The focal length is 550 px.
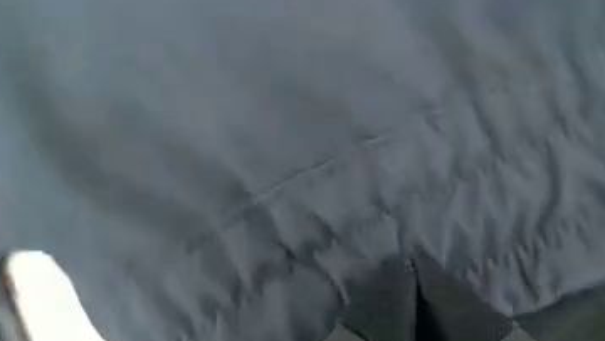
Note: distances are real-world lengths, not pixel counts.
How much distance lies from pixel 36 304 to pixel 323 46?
12.2cm

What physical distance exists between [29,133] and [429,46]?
0.365ft

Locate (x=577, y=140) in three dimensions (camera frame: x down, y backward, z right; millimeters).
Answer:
(-8, -144, 76)

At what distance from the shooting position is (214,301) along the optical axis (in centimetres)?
14.4

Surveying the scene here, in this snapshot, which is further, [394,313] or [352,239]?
[352,239]

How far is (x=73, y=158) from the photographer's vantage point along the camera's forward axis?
0.151 metres

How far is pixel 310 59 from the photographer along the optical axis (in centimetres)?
14.9

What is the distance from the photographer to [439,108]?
0.148m

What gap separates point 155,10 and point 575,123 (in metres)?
0.119

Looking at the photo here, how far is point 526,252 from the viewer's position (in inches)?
5.49

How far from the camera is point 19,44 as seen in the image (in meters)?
0.152

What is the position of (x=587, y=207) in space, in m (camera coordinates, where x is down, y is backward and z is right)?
(0.010, -0.142, 0.078)

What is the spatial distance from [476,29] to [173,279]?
10.7cm

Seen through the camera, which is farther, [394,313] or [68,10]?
[68,10]

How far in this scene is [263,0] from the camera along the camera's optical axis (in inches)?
5.90

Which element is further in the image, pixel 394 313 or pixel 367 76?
pixel 367 76

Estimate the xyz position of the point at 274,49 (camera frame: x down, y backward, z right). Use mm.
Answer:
(-33, -150, -7)

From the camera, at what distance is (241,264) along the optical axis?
0.145 meters

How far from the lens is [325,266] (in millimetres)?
142

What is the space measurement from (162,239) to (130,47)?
52mm

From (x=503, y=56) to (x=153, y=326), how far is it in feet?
0.392
